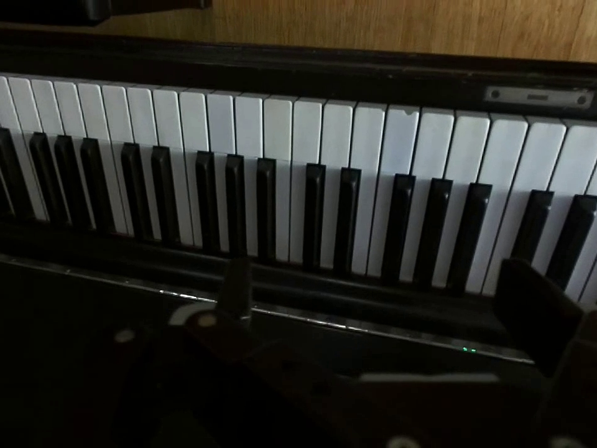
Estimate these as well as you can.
<question>How far into the scene is the spot at [53, 35], counting from the camera? Round it.</question>
<answer>41 centimeters</answer>
<question>Which is further off, the keys @ [308, 134] or the spot at [149, 251]?</question>
<answer>the spot at [149, 251]</answer>
<question>Depth estimate for the spot at [433, 48], please. Round it.</question>
<answer>98 centimeters</answer>
